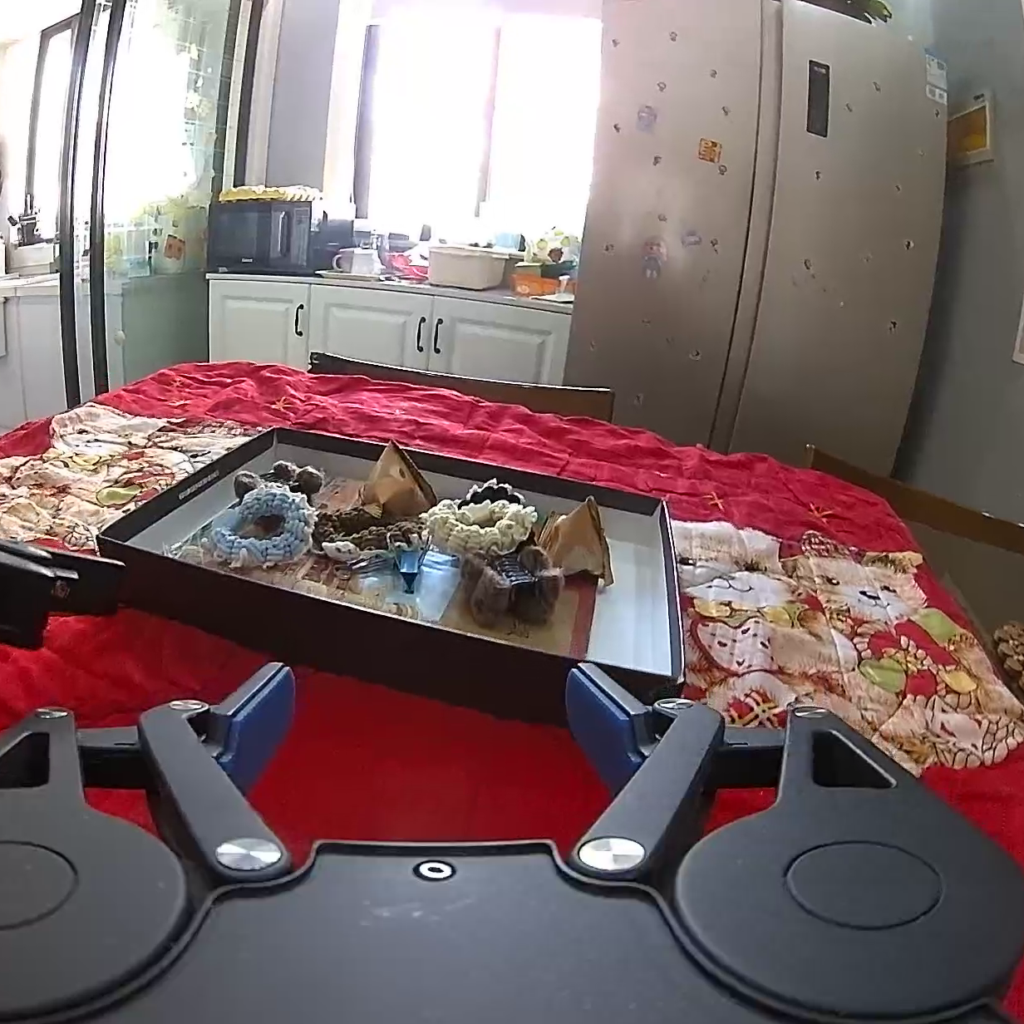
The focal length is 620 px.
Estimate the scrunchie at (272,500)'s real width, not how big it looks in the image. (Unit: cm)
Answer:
6.9 centimetres
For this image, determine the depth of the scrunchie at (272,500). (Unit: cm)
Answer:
38.8 centimetres
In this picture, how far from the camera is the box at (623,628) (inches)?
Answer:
13.5 inches
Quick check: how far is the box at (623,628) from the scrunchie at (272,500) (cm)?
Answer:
23.0 centimetres
